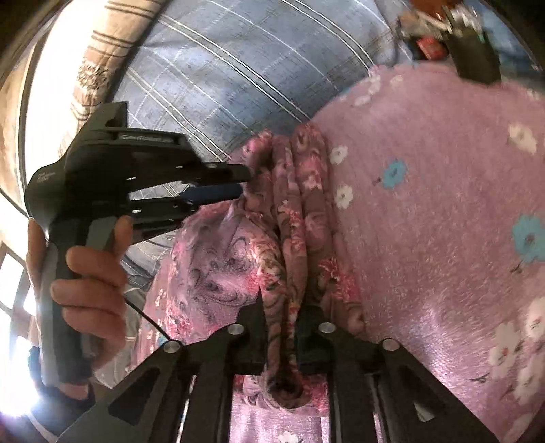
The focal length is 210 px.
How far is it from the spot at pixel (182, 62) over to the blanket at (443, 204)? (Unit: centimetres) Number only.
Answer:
39.9
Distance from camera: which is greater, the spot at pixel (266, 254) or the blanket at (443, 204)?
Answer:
spot at pixel (266, 254)
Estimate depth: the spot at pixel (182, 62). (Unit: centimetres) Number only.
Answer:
24.4
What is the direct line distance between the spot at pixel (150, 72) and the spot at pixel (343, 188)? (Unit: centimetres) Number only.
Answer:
41.3
